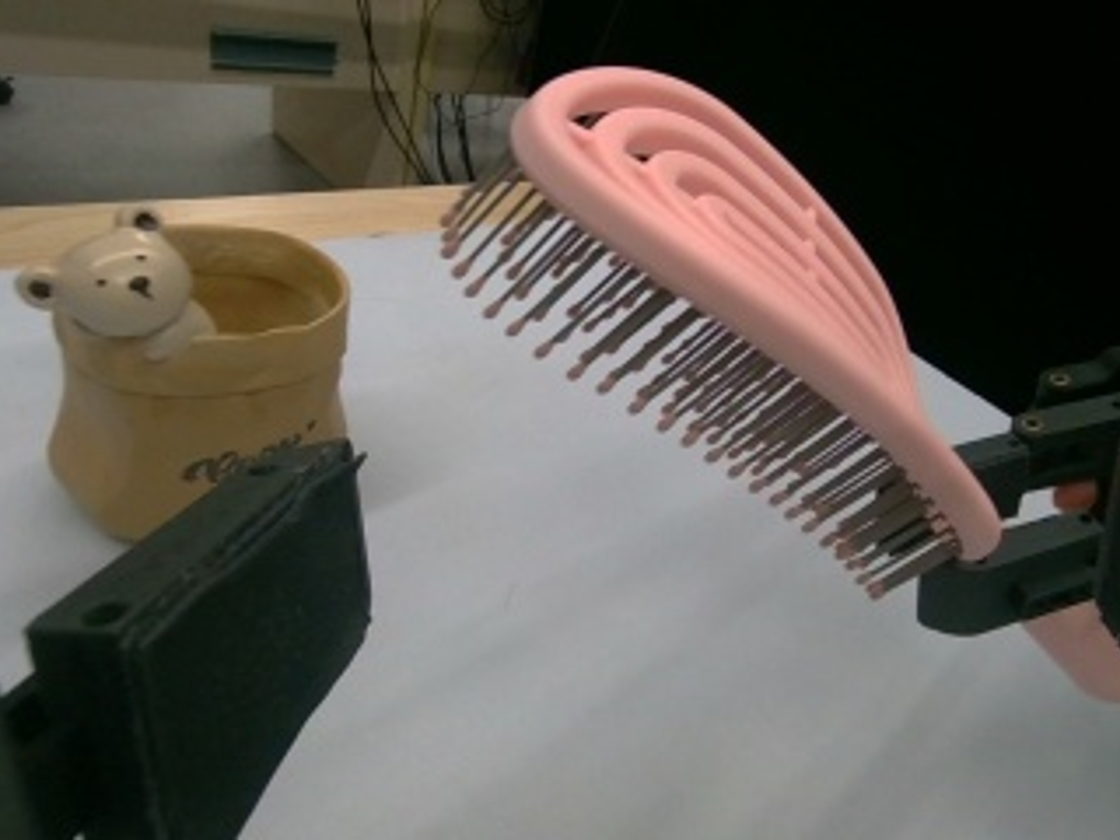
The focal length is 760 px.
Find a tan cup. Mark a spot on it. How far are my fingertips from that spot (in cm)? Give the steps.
Where the fingertips would meet: at (716, 470), depth ≈ 11.4 cm
Tan cup: at (162, 425), depth ≈ 21.0 cm
Ahead = object depth - fingertip depth = 21.0 - 11.4 = 9.6 cm
Right of the fingertips ≈ -14.6 cm
Down from the fingertips ≈ -0.6 cm
Distance = √(ahead² + right² + down²) = √(9.6² + (-14.6)² + (-0.6)²) = 17.5 cm
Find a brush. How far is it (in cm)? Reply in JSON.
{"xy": [649, 239], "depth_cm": 10.1}
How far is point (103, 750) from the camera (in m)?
0.06
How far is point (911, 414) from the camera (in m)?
0.12
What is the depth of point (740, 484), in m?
0.35
